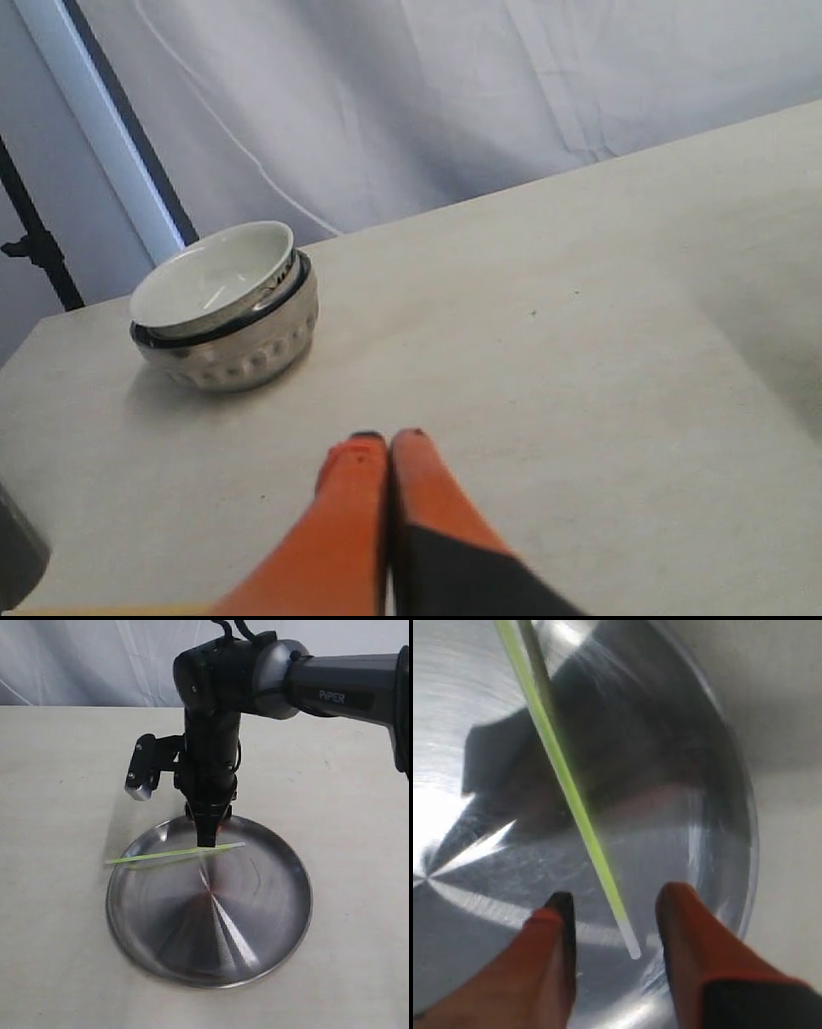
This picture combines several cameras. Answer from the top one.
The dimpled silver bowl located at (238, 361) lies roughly 14.0 in from the fingertips.
